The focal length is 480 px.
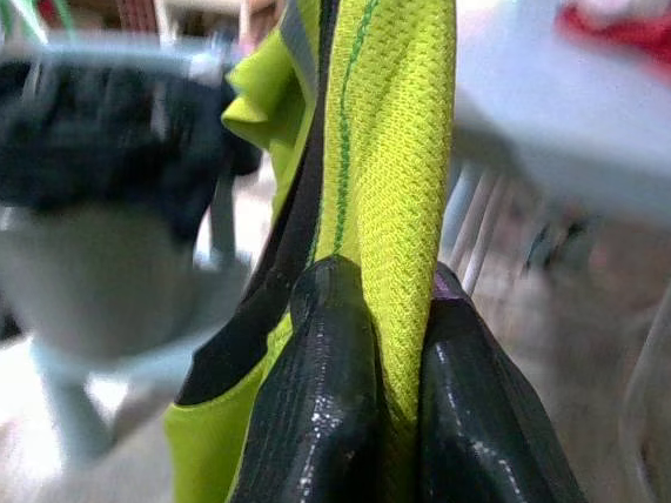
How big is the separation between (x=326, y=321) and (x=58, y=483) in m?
1.05

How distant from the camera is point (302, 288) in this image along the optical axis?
0.09 meters

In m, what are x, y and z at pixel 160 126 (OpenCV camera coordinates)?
(-0.208, -0.149, 0.564)

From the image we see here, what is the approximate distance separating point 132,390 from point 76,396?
0.729ft

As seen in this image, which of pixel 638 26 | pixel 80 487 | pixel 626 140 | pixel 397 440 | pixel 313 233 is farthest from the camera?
pixel 80 487

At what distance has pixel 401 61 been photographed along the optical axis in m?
0.07

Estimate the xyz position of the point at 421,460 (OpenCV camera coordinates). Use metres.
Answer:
(0.011, 0.027, 0.060)

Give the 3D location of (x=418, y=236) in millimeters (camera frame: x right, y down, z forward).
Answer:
(12, -2, 66)

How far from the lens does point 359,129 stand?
0.252 feet

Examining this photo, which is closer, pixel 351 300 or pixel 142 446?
pixel 351 300

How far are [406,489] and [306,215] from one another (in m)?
0.07

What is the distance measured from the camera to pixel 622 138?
1.123 feet

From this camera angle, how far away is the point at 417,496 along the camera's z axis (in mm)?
61

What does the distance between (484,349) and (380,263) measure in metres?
0.02

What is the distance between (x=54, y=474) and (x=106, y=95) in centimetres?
72.6

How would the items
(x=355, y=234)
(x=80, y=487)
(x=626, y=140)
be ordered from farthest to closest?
1. (x=80, y=487)
2. (x=626, y=140)
3. (x=355, y=234)

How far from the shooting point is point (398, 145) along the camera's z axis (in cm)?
7.0

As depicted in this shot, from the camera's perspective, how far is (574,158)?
1.112 ft

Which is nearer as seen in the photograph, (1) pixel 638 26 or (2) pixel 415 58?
(2) pixel 415 58

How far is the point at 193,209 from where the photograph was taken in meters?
0.56

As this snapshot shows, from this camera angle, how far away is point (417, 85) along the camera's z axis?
68 mm

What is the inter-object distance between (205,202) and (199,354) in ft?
1.54

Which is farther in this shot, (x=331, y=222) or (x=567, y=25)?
(x=567, y=25)
